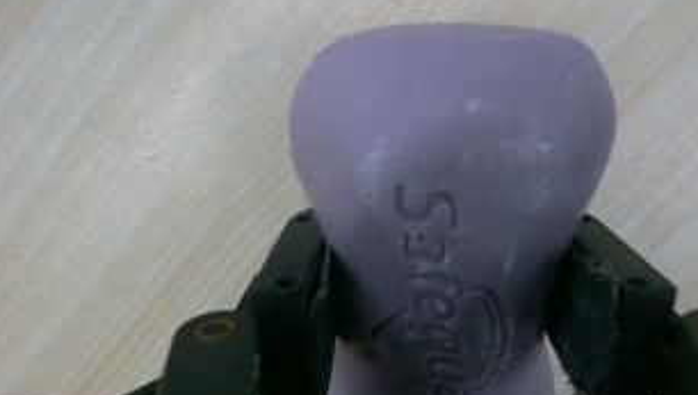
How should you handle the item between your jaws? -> I should hold it at its narrow waist with a steady, moderate grip, since soap can be slippery and dents if squeezed too hard.
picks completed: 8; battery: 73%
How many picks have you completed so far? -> I have completed 8 picks.
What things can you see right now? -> I can see a purple bar of soap, black gripper jaws on either side of it, and a pale wood-grain surface.
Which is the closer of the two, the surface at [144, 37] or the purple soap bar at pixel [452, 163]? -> The purple soap bar at pixel [452, 163].
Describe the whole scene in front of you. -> A purple bar with lettering pressed into it sits between two black gripper jaws, which meet it at its narrower middle. Behind it is a pale surface with a diagonal wood-grain pattern, and nothing else is lying on it in view.
